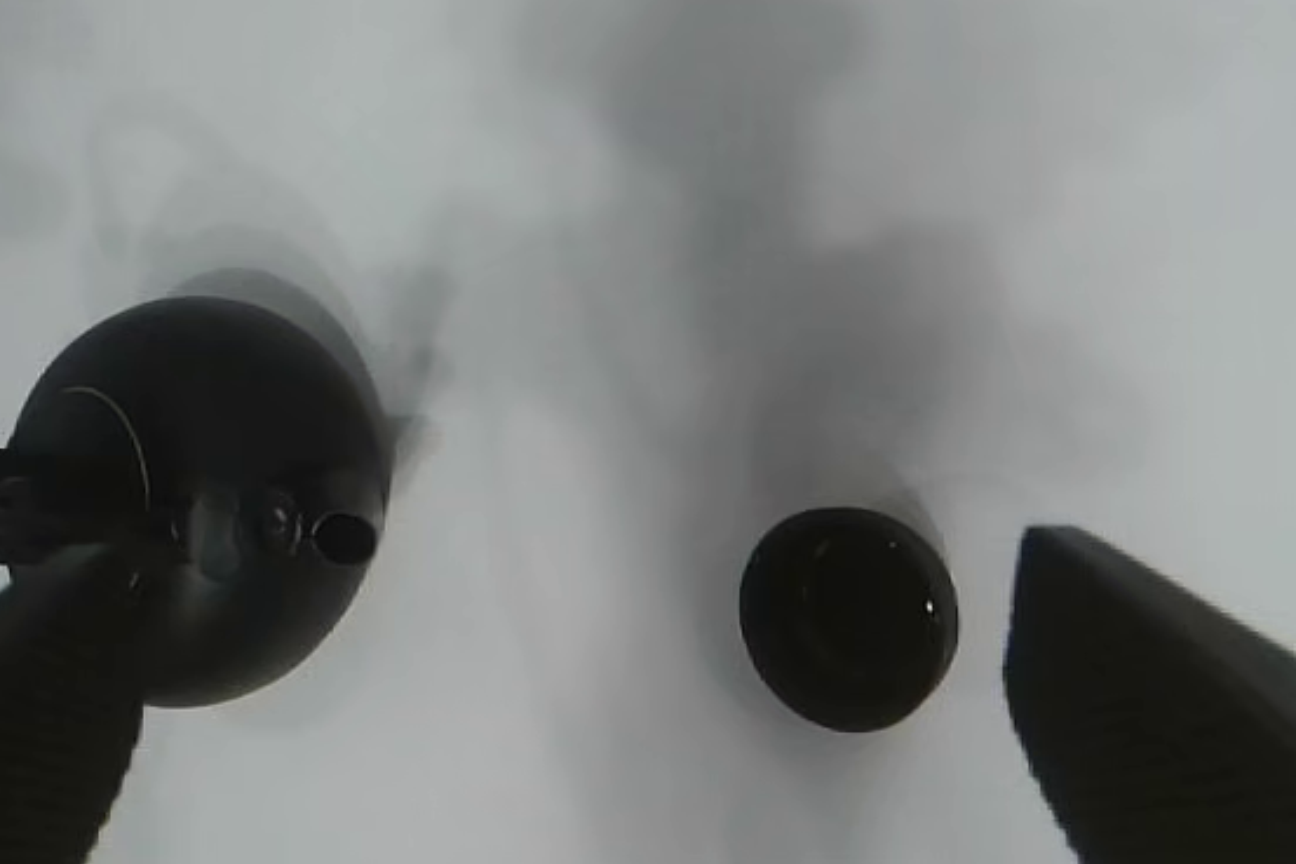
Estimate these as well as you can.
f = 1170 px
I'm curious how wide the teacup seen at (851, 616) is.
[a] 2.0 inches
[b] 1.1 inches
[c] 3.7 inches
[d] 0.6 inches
[a]

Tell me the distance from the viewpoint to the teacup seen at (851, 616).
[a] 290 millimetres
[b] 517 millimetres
[a]

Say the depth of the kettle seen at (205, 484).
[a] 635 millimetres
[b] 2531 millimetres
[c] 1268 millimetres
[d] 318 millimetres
[d]

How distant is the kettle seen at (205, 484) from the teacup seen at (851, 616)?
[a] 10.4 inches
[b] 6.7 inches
[b]

